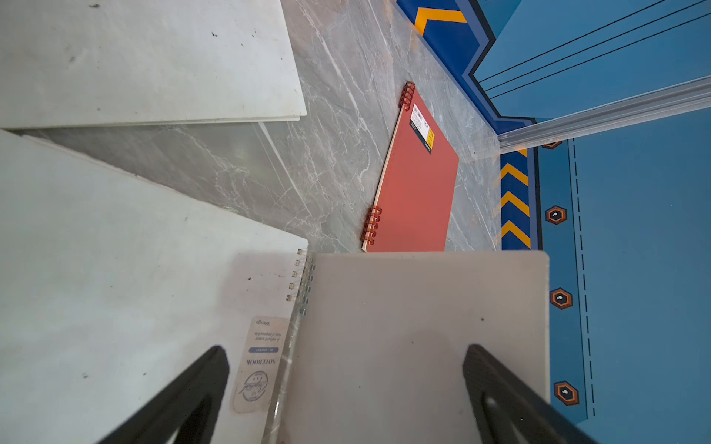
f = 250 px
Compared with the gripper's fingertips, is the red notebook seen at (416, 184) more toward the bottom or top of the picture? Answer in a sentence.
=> The red notebook seen at (416, 184) is closer to the top edge than the gripper's fingertips.
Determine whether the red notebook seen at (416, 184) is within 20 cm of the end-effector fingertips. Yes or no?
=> No
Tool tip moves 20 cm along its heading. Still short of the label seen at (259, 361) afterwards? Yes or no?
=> No
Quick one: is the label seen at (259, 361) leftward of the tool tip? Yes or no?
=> Yes
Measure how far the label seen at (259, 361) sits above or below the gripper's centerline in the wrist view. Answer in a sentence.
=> The gripper's vertical error to the label seen at (259, 361), expressed in its own frame, is 9.6 cm down.
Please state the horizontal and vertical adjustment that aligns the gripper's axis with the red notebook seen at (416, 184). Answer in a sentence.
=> In the gripper's own frame, pointing the fingers straight at the red notebook seen at (416, 184) calls for a shift of 10.3 cm right and 3.8 cm down.
